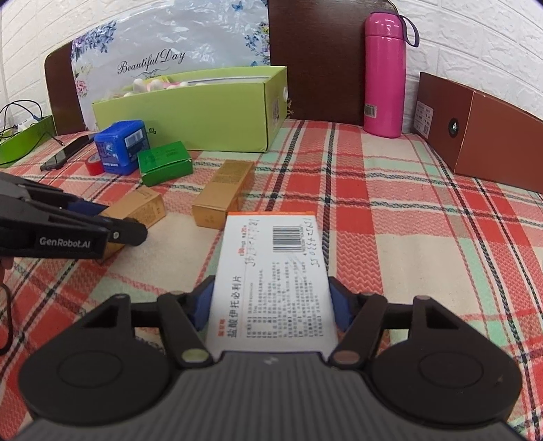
The white medicine box at pixel column 273, row 272 — depth? Reply in plain English.
It's 5.4 inches away.
Give me the direct distance from the white medicine box at pixel column 273, row 272 to the point at column 471, row 227. Reply in plain English.
About 8.2 inches apart.
depth from camera for the point at column 471, row 227
Reply in plain English.
Roughly 7.8 inches from the viewpoint.
The point at column 208, row 308 or the point at column 139, row 14: which one is nearer the camera? Reply in plain English.
The point at column 208, row 308, by the look of it.
